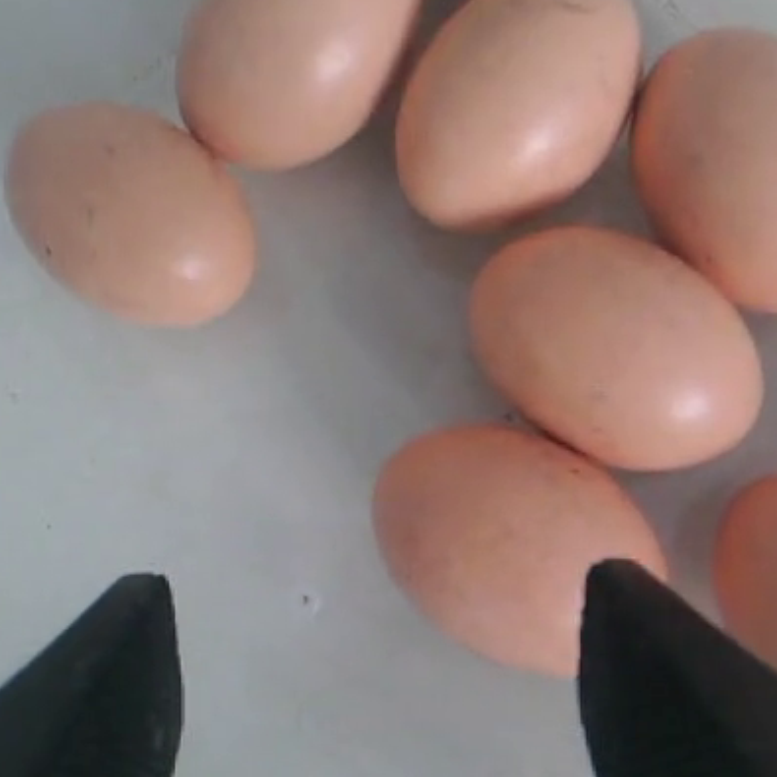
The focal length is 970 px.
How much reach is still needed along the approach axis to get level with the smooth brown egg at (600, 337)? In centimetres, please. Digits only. 6.8
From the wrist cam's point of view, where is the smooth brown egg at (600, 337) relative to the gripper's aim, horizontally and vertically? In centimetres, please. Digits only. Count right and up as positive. [+4.3, +1.7]
